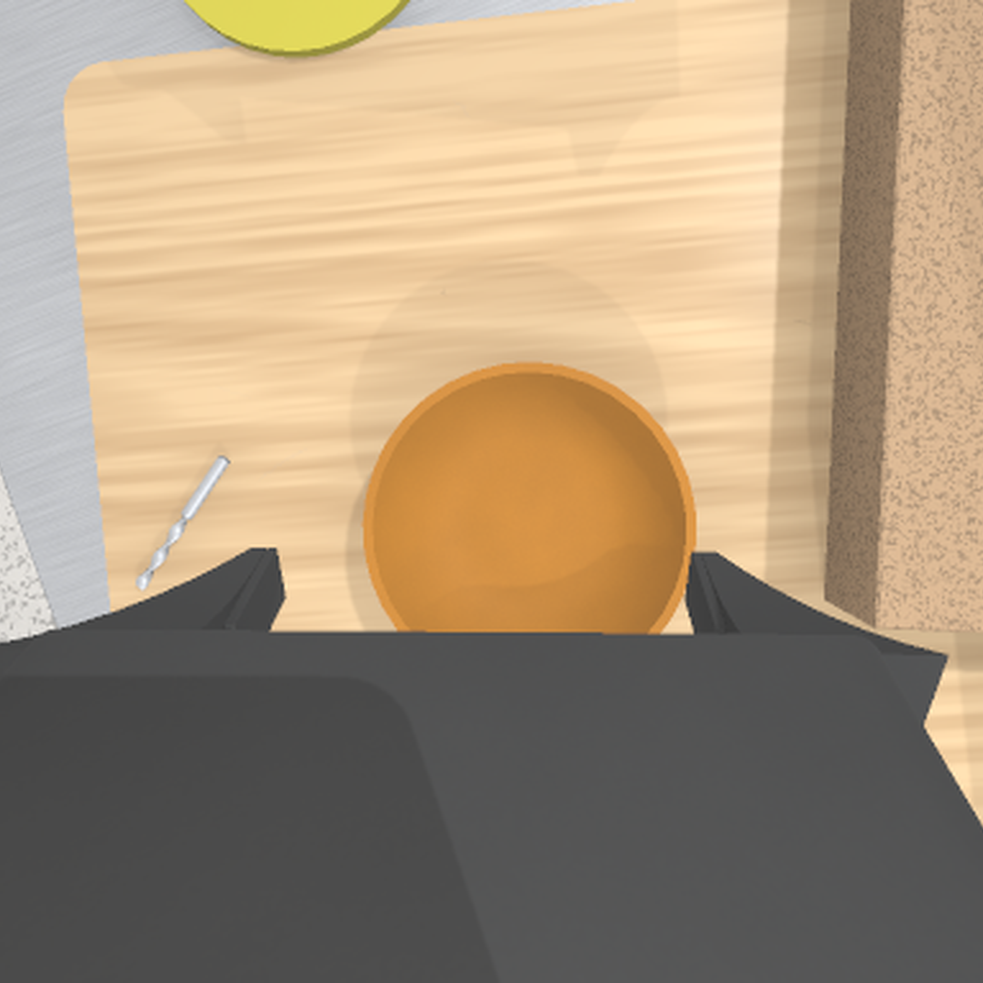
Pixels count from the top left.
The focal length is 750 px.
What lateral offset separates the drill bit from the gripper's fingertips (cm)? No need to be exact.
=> Left by 11 centimetres.
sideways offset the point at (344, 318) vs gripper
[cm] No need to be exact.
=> Left by 5 centimetres.
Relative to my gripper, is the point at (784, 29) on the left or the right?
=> Right.
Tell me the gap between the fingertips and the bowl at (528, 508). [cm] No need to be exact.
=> 9 centimetres.
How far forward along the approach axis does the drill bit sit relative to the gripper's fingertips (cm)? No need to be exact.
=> 9 centimetres.
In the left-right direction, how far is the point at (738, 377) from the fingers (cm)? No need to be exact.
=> Right by 8 centimetres.
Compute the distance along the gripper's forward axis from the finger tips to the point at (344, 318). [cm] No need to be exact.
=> 12 centimetres.
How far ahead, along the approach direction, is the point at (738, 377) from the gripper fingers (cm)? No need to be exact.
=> 10 centimetres.
